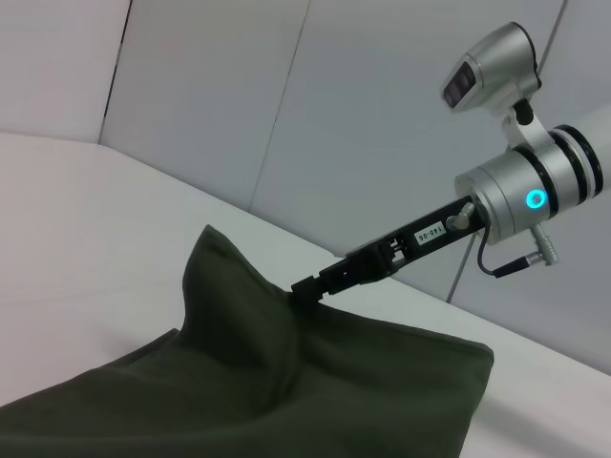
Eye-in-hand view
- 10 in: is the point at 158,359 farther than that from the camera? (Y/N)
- Y
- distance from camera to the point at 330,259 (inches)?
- about 35.4 in
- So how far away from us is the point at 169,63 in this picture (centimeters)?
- about 108.4 cm
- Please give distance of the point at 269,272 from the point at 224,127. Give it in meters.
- about 0.406 m
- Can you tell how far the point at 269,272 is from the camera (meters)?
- about 0.729 m
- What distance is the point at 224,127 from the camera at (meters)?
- about 1.042 m
